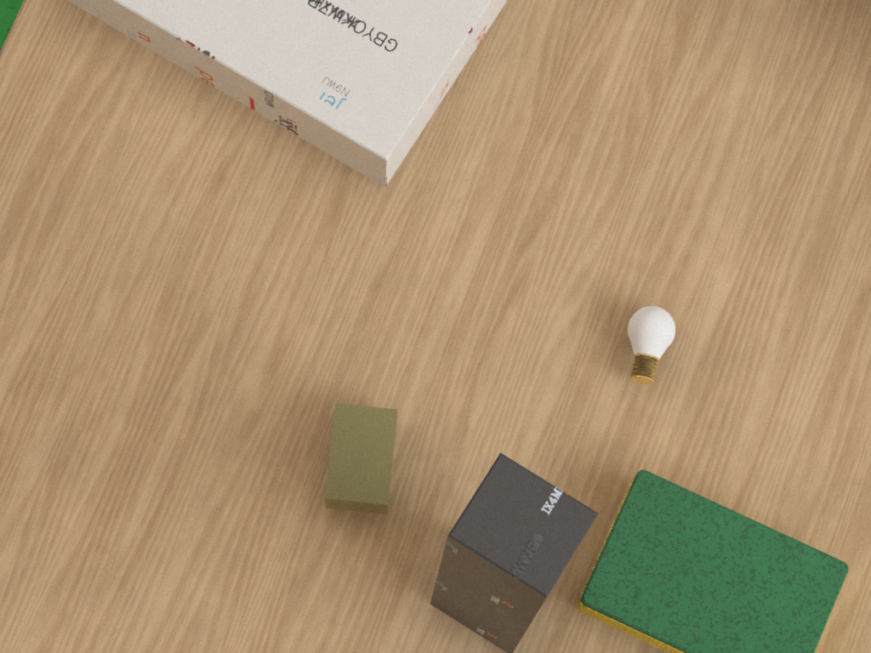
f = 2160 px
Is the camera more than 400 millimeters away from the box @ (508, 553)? yes
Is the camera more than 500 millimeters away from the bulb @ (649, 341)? yes
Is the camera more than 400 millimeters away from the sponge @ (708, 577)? yes
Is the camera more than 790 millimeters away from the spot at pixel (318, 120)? yes
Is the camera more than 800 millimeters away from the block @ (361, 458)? yes
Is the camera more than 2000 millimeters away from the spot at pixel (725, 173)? no
